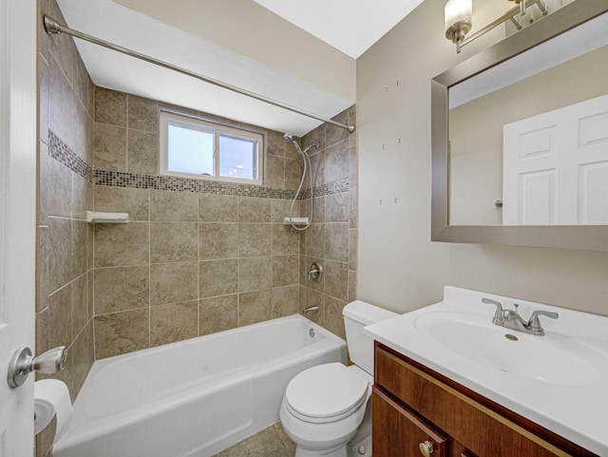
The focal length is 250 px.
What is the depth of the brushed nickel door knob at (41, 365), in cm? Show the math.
Endpoints: (7, 373), (67, 350)
True size ~ 11.2 cm
Size in the image = sqrt((67 - 7)**2 + (373 - 350)**2) = 64 px
Distance from the camera = focal length * true size / size in the image = 250 * 11.2 / 64 = 43.8 cm
